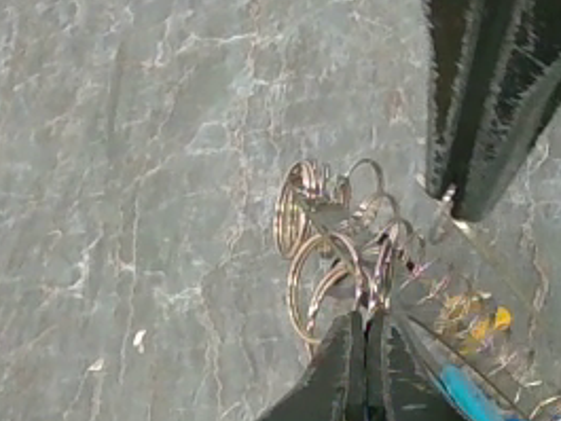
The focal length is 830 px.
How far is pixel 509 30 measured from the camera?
110 mm

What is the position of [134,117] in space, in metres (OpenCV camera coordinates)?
(-0.078, -0.051, 0.468)

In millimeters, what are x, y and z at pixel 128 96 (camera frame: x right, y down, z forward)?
(-84, -63, 477)

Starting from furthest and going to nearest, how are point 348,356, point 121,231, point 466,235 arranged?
1. point 121,231
2. point 466,235
3. point 348,356

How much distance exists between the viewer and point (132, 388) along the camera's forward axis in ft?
1.28

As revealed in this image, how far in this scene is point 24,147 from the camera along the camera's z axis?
50.0 centimetres

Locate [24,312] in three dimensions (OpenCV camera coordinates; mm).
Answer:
(-131, 53, 444)

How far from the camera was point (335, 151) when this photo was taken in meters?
0.39

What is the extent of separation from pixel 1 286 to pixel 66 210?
0.174 ft

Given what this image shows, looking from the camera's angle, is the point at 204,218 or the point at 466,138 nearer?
the point at 466,138

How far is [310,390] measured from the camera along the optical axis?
10.8 centimetres

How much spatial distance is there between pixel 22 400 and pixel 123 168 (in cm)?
12.8

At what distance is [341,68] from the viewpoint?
41.3 centimetres

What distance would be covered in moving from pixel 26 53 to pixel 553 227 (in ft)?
1.17

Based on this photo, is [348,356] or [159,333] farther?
[159,333]

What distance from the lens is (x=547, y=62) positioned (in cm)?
11.0

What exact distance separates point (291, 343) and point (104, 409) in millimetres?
98

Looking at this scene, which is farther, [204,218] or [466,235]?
[204,218]

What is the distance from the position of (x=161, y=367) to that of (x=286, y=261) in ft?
0.25

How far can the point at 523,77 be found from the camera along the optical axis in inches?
4.52

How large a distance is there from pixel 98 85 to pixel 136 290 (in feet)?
0.46

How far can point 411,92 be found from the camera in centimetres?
38.7

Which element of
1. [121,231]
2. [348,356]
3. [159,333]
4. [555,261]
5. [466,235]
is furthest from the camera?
[121,231]
